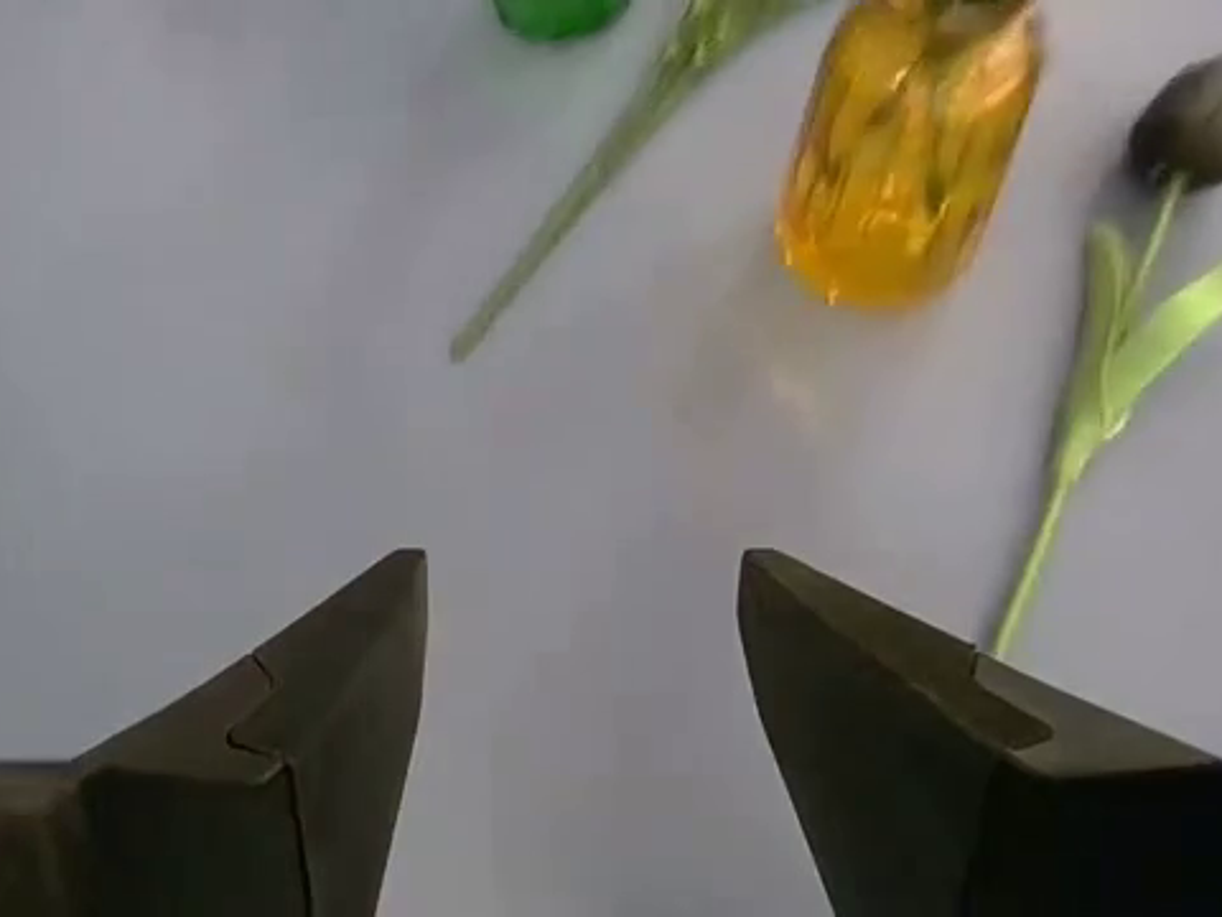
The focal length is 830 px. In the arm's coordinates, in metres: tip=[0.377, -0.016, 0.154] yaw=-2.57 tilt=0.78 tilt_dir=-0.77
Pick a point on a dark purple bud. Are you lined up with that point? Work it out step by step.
Dark purple bud: pixel (1197, 115)
Spot straight below the gripper: (677, 704)
Error right in the picture ~ 0.178 m
Error up in the picture ~ 0.173 m
Picture right, in the arm's axes = (cos(yaw), sin(yaw)) = (cos(-2.57), sin(-2.57)) = (-0.841, -0.541)
Picture up, in the arm's axes = (-sin(yaw), cos(yaw)) = (0.541, -0.841)
Move = error right * picture right + error up * picture up = 0.178 * (-0.841, -0.541) + 0.173 * (0.541, -0.841) = (-0.056, -0.242) m
New position = tip + move = (0.377, -0.016) + (-0.056, -0.242) = (0.321, -0.258) m
Distance to move = sqrt((-0.056)**2 + (-0.242)**2) = 0.248 m
Lined up (within 0.02 m)? 0.248 >= 0.02, so no
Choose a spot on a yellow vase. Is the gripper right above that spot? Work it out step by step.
Yellow vase: pixel (905, 138)
Spot straight below the gripper: (677, 704)
Error right in the picture ~ 0.072 m
Error up in the picture ~ 0.129 m
Picture right, in the arm's axes = (cos(yaw), sin(yaw)) = (cos(-2.57), sin(-2.57)) = (-0.841, -0.541)
Picture up, in the arm's axes = (-sin(yaw), cos(yaw)) = (0.541, -0.841)
Move = error right * picture right + error up * picture up = 0.072 * (-0.841, -0.541) + 0.129 * (0.541, -0.841) = (0.009, -0.147) m
New position = tip + move = (0.377, -0.016) + (0.009, -0.147) = (0.386, -0.163) m
Distance to move = sqrt(0.009**2 + (-0.147)**2) = 0.147 m
Lined up (within 0.02 m)? 0.147 >= 0.02, so no
